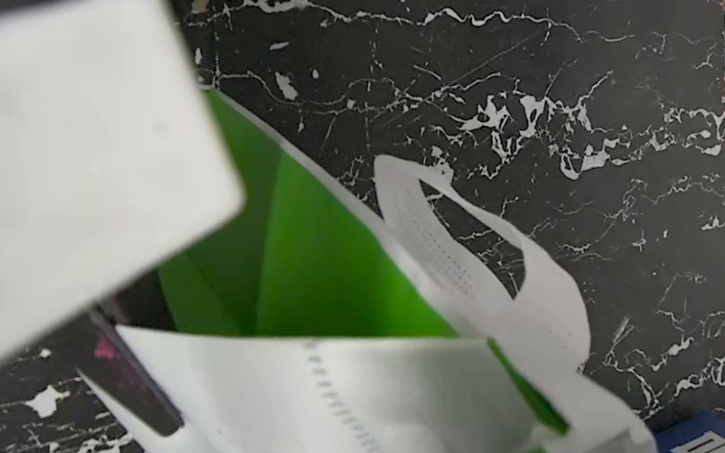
### For this image, determine the depth of the point at (679, 420). Tell me briefly.
About 47.8 centimeters from the camera.

### How far from the camera would you say the point at (623, 271) is? Tell me briefly.
About 43.7 centimeters.

### Please compute the straight-line distance between the point at (679, 420) and the point at (623, 271). Tell me briefly.
Best guess: 14.8 centimeters.

### Quick check: how far is the point at (580, 228) from the point at (520, 173)? Answer in a sentence.
It's about 6.7 centimeters.

### Give the depth of the point at (520, 173) relative to the camera. Answer in a sentence.
It's about 39.1 centimeters away.

### Is the point at (493, 205) less than 30 centimeters from the camera?
No.

### Work out how far the point at (446, 36) is from the point at (493, 205). Tell me briefly.
About 10.5 centimeters apart.

